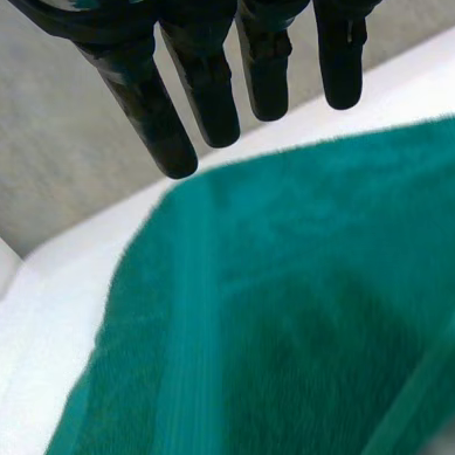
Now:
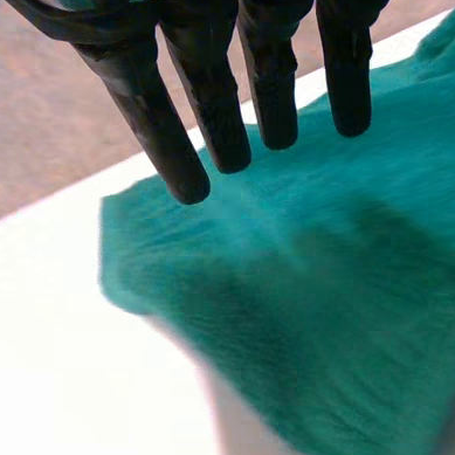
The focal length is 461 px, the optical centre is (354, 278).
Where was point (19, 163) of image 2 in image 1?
[114, 161]
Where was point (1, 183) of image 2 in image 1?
[98, 180]
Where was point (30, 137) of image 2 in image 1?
[125, 136]
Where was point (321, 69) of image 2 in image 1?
[386, 64]
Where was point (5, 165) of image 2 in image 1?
[102, 164]
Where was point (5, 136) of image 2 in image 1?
[103, 136]
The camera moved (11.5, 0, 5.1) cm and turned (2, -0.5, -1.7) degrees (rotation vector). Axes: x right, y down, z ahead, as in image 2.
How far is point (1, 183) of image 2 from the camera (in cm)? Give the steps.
Match in image 1: (98, 180)
Lens distortion: small
Without the rotation = (98, 180) rotated by (-2, 0.5, 1.7) degrees = (108, 190)
Parallax in x = 108 − 1 = 107 px
Pixels from centre = 108 − 354 = -246 px
Depth = (focal length × move right − pixels from centre × move ahead) ÷ parallax = (461 × 11.5 − (-246) × 5.1) ÷ 107 = (5301.5 − (-1254.6)) ÷ 107 = 6556.1 ÷ 107 = 61.3 cm
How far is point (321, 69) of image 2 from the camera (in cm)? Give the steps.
Match in image 1: (386, 64)
Lens distortion: small
Without the rotation = (386, 64) rotated by (-2, 0.5, 1.7) degrees = (396, 84)
Parallax in x = 396 − 321 = 75 px
Pixels from centre = 396 − 354 = 42 px
Depth = (focal length × move right − pixels from centre × move ahead) ÷ parallax = (461 × 11.5 − 42 × 5.1) ÷ 75 = (5301.5 − 214.2) ÷ 75 = 5087.3 ÷ 75 = 67.8 cm
